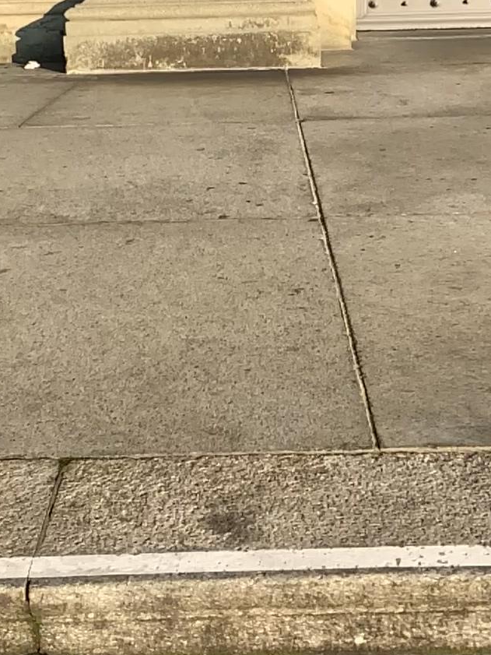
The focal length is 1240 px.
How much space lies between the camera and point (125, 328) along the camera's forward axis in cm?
240

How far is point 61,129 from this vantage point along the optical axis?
14.1ft

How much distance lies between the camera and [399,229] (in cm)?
300

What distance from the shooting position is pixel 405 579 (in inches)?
62.0

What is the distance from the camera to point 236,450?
74.3 inches

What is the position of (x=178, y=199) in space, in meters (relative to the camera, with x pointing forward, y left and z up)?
(3.32, 0.18, 0.34)

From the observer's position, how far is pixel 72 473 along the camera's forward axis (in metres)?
1.83

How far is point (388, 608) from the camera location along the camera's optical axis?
63.4 inches

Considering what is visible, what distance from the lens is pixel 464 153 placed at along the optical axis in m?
3.77

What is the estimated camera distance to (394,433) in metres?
1.93

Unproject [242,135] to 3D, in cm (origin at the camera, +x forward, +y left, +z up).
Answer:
(411, 1, 64)

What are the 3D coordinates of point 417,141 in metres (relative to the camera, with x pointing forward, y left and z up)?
(3.95, -0.56, 0.60)
